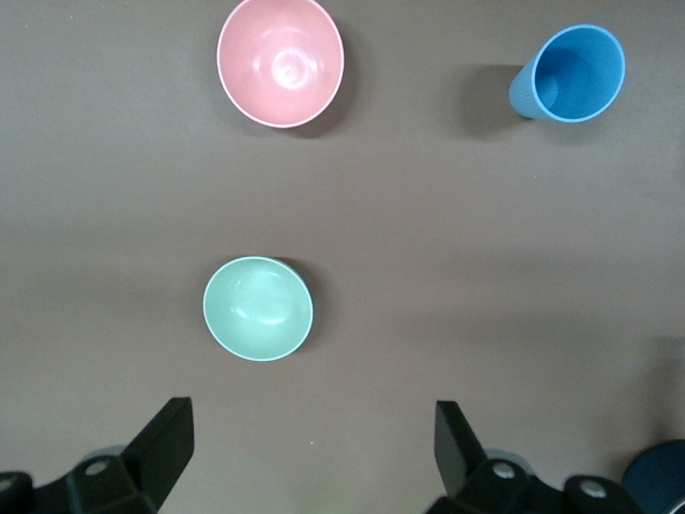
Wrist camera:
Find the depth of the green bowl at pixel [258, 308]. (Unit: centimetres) It's about 55.6 cm away.
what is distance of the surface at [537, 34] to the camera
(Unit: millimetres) Maybe 463 mm.
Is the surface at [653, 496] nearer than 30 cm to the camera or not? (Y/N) N
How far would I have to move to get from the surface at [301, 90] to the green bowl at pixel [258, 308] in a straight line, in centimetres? Somewhere around 28.1 cm.
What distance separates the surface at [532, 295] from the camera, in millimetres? Approximately 532 mm.
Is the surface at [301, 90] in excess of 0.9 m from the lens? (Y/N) N
